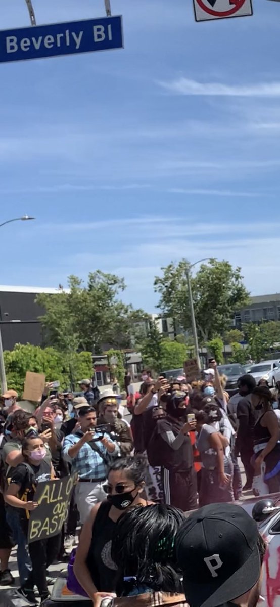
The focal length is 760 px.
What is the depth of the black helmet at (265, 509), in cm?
493.8
